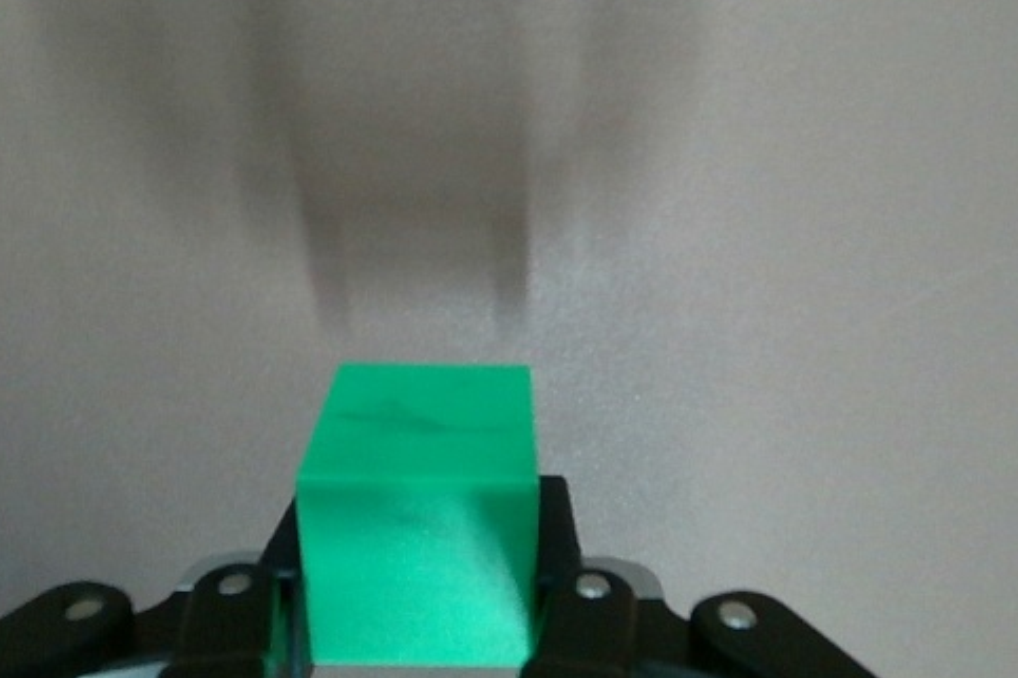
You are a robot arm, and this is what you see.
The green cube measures 1.3 inches across.
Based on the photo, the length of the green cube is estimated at 1.9 inches.
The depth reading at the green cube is 4.5 inches.
